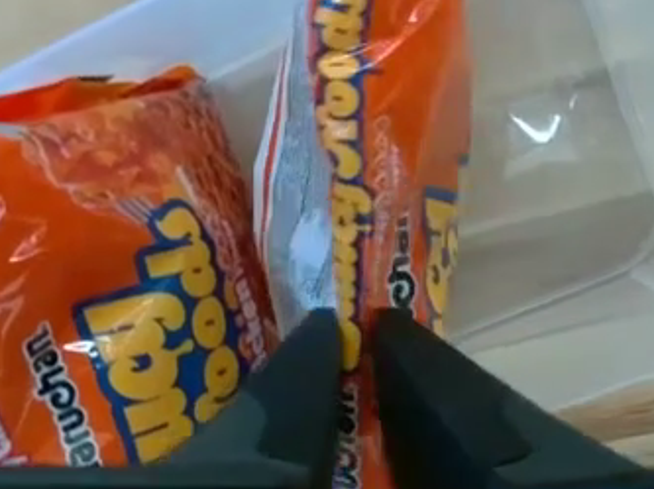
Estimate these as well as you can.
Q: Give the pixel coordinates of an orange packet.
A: (383,165)
